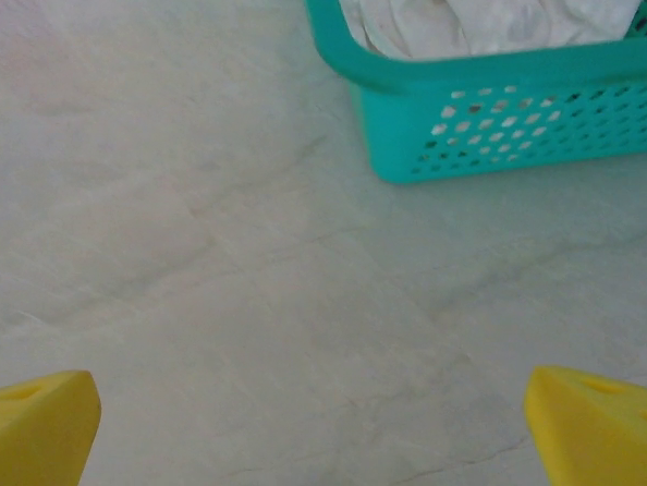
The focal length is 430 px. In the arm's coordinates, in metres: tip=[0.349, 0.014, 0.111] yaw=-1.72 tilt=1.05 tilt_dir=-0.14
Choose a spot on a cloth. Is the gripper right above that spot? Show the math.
Cloth: at (415, 13)
Where the gripper would land: (313, 449)
Error right in the image ≈ 0.066 m
Error up in the image ≈ 0.231 m
Image right, in the arm's axes = (cos(yaw), sin(yaw)) = (cos(-1.72), sin(-1.72)) = (-0.149, -0.989)
Image up, in the arm's axes = (-sin(yaw), cos(yaw)) = (0.989, -0.149)
Move = error right · image right + error up · image up = 0.066 · (-0.149, -0.989) + 0.231 · (0.989, -0.149) = (0.219, -0.100) m
New position = tip + move = (0.349, 0.014) + (0.219, -0.100) = (0.568, -0.086) m
Distance to move = √(0.219² + (-0.100)²) = 0.241 m
Lined up (within 0.02 m)? 0.241 ≥ 0.02, so no
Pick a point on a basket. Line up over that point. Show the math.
Basket: at (474, 114)
Where the gripper would land: (313, 449)
Error right in the image ≈ 0.069 m
Error up in the image ≈ 0.117 m
Image right, in the arm's axes = (cos(yaw), sin(yaw)) = (cos(-1.72), sin(-1.72)) = (-0.149, -0.989)
Image up, in the arm's axes = (-sin(yaw), cos(yaw)) = (0.989, -0.149)
Move = error right · image right + error up · image up = 0.069 · (-0.149, -0.989) + 0.117 · (0.989, -0.149) = (0.105, -0.086) m
New position = tip + move = (0.349, 0.014) + (0.105, -0.086) = (0.454, -0.072) m
Distance to move = √(0.105² + (-0.086)²) = 0.136 m
Lined up before moving (within 0.02 m)? 0.136 ≥ 0.02, so no
